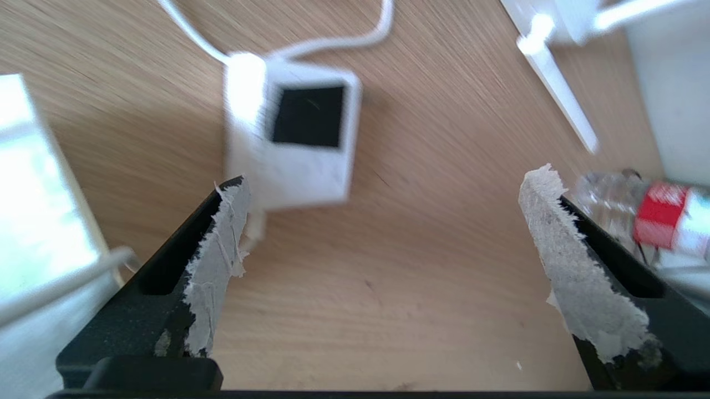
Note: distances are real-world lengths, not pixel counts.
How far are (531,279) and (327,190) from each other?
29.6 centimetres

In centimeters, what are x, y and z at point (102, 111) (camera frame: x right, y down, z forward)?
(-9.2, -3.4, 13.0)

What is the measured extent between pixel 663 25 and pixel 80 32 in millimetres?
506

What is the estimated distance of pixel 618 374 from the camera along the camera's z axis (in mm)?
72

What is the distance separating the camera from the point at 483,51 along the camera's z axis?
0.250 metres

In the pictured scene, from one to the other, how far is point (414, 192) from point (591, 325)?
0.162m

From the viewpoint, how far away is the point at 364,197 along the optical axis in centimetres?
21.4

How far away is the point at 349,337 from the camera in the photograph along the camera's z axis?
0.231m

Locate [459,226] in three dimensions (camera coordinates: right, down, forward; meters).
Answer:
(0.080, 0.017, 0.278)

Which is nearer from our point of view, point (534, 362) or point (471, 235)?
point (471, 235)

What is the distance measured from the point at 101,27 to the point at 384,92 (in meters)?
0.132

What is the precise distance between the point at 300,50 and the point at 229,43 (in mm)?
34

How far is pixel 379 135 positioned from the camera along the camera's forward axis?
21.0cm

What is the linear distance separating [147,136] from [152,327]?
101 mm

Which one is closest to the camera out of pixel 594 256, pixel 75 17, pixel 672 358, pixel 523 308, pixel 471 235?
pixel 672 358

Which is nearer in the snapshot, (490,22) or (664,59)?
(490,22)

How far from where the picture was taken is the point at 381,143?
0.697 feet

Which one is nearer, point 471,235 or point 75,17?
point 75,17

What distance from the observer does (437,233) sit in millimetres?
263

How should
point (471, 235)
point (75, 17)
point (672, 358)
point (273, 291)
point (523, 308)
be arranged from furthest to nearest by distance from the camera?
point (523, 308) > point (471, 235) > point (273, 291) > point (75, 17) > point (672, 358)

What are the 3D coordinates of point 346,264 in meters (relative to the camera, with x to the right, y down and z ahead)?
(-0.005, 0.036, 0.216)

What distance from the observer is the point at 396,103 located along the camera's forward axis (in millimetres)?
213

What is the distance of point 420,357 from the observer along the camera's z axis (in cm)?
28.4
